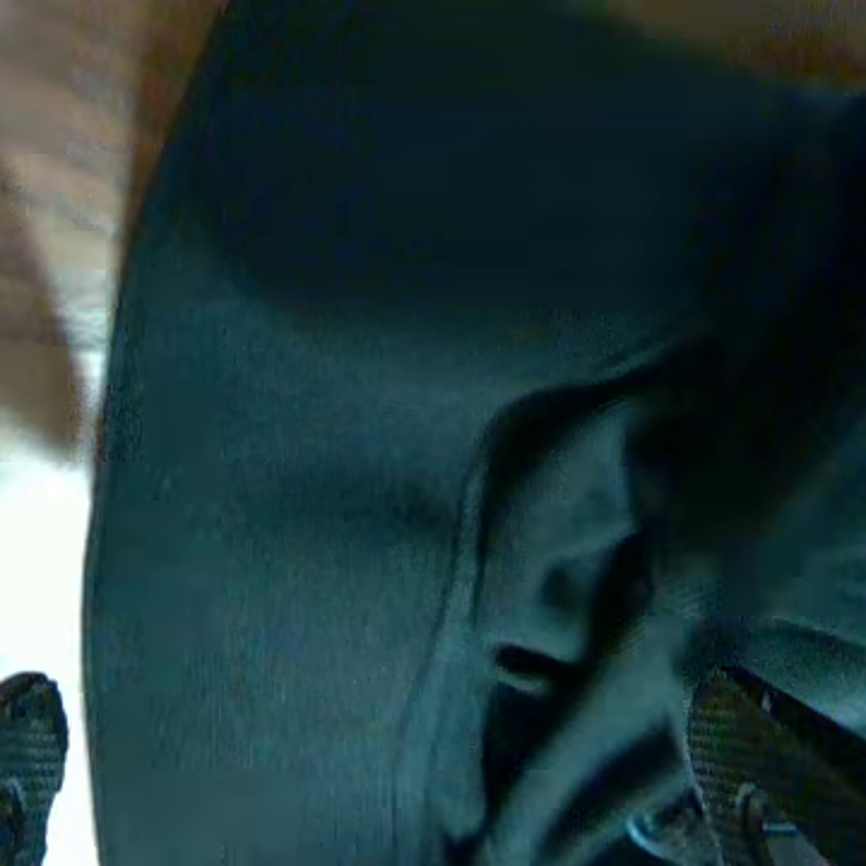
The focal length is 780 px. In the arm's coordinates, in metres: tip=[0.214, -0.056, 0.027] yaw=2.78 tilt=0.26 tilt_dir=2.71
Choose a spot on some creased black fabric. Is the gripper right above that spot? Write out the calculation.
Creased black fabric: at (571, 362)
Spot straight below the gripper: (314, 530)
Error right in the image ≈ 0.043 m
Error up in the image ≈ 0.026 m
Image right, in the arm's axes = (cos(yaw), sin(yaw)) = (cos(2.78), sin(2.78)) = (-0.935, 0.354)
Image up, in the arm's axes = (-sin(yaw), cos(yaw)) = (-0.354, -0.935)
Move = error right × image right + error up × image up = 0.043 × (-0.935, 0.354) + 0.026 × (-0.354, -0.935) = (-0.049, -0.009) m
Target = tip + move = (0.214, -0.056) + (-0.049, -0.009) = (0.165, -0.065) m
Length of the move = √((-0.049)² + (-0.009)²) = 0.050 m
Lined up (within 0.02 m)? 0.050 ≥ 0.02, so no
